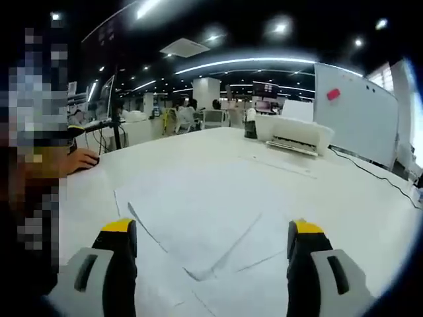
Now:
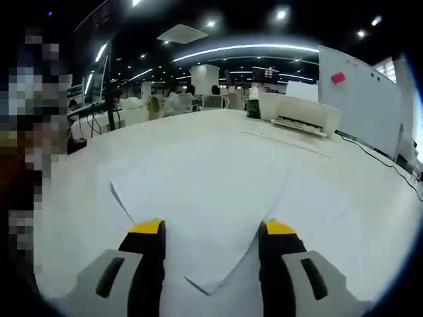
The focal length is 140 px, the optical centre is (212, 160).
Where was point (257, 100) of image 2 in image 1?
[254, 121]
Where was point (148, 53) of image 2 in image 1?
[151, 65]
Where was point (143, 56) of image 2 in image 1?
[146, 68]
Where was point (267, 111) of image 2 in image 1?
[263, 132]
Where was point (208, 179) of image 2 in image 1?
[204, 204]
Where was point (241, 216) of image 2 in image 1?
[226, 233]
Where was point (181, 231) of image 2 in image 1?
[183, 242]
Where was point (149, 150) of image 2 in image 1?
[155, 175]
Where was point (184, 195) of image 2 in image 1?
[185, 216]
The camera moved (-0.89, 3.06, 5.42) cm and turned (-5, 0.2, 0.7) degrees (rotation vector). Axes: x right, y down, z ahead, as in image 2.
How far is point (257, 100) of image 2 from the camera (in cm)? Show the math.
In image 1: (254, 121)
Lens distortion: too large to triangulate
Estimated depth ≈ 64.3 cm
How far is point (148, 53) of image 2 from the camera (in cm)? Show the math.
In image 1: (151, 65)
Lens distortion: too large to triangulate
Estimated depth ≈ 306.0 cm
